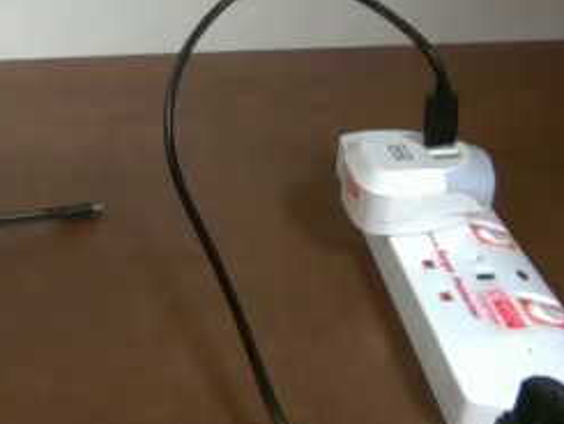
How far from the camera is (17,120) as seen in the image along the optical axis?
503 millimetres

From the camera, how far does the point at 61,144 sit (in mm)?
483

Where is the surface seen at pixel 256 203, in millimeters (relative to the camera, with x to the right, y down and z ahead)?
(-16, -5, 442)

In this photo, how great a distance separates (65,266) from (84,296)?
0.03 meters

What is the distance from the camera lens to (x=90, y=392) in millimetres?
317

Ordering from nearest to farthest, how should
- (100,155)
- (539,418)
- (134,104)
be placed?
(539,418), (100,155), (134,104)

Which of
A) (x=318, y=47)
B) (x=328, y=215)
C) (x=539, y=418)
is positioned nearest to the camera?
(x=539, y=418)

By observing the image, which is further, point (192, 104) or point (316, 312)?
point (192, 104)

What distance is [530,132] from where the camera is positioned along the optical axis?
540 millimetres

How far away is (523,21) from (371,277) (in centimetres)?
37.0

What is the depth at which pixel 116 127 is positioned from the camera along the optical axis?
50.6cm

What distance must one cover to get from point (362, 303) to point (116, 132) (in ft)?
0.71

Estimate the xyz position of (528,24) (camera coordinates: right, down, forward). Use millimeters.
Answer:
(208, -163, 670)

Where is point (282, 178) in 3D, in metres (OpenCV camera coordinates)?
(-0.002, -0.021, 0.469)

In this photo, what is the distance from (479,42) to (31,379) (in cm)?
49.9

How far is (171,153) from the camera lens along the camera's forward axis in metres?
0.43

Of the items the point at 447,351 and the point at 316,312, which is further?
the point at 316,312

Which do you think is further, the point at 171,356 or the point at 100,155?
the point at 100,155

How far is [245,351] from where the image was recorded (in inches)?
13.49

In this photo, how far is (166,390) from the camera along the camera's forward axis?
32.3cm

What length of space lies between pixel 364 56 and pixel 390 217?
29.5 centimetres

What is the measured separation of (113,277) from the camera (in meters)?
0.38

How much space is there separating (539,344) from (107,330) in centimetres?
18.5
